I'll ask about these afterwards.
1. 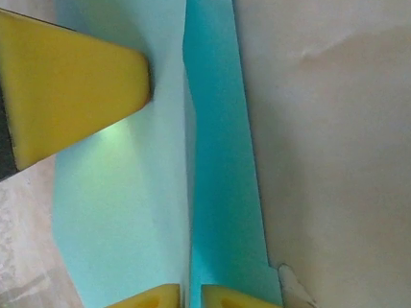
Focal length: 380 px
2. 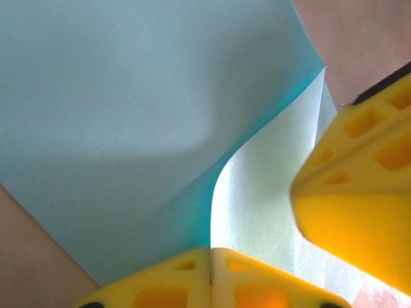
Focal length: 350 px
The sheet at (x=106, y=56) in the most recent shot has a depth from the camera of eight centimetres.
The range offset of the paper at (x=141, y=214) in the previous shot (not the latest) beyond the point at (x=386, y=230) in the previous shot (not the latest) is six centimetres.
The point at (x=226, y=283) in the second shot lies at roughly seven centimetres from the camera.
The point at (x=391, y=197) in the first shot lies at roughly six centimetres from the camera.
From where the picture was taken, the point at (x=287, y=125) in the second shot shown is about twelve centimetres away.
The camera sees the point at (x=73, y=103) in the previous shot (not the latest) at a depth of nine centimetres.
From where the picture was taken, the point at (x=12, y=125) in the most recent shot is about seven centimetres away.
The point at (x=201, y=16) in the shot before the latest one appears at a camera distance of nine centimetres.
